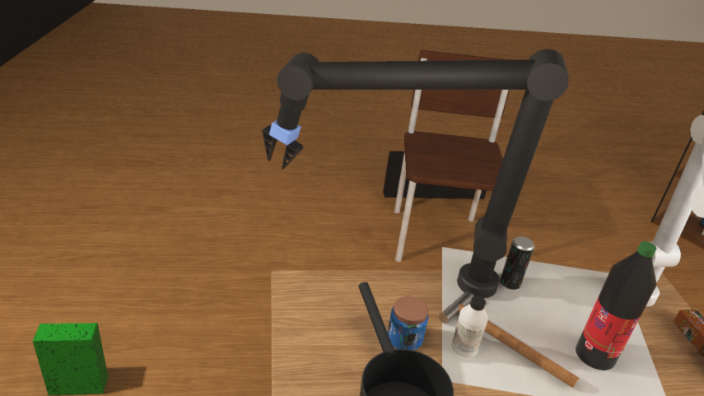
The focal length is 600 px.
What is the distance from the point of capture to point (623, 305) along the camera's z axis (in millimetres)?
1189

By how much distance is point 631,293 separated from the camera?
46.03 inches

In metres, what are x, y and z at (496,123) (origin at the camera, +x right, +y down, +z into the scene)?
(0.658, -0.339, 2.722)

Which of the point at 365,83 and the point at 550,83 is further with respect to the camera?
the point at 365,83

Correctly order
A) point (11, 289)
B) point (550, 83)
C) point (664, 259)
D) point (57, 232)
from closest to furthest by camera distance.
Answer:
point (550, 83)
point (664, 259)
point (11, 289)
point (57, 232)

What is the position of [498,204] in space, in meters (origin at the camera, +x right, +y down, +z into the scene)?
(0.323, 0.014, 1.313)

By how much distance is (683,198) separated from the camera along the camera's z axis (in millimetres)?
1327

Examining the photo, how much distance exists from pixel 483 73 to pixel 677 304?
83.0 cm

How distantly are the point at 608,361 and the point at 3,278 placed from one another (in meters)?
2.229

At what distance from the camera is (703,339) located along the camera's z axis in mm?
1350

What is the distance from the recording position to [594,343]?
4.154ft

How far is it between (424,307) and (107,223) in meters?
1.944

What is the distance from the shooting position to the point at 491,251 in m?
1.366

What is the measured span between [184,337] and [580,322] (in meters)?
1.438

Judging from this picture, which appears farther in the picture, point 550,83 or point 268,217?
point 268,217

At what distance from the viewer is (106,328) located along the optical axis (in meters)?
2.224

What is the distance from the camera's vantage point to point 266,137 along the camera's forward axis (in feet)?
4.555
